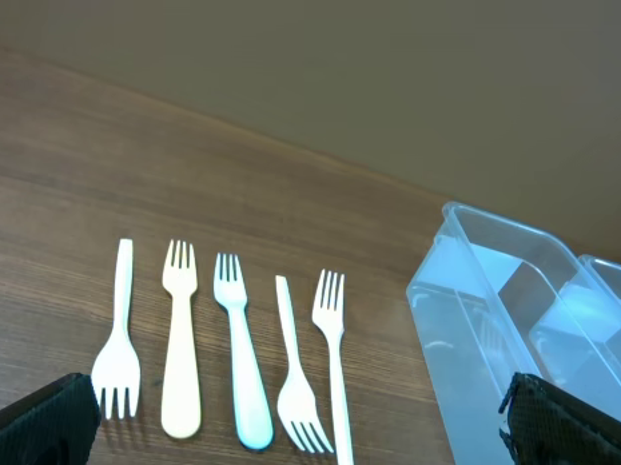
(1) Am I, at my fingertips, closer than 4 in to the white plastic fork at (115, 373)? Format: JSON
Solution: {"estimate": false}
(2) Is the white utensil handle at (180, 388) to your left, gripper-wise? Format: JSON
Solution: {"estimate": true}
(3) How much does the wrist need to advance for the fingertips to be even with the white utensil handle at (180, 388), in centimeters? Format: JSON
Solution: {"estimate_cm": 12.5}
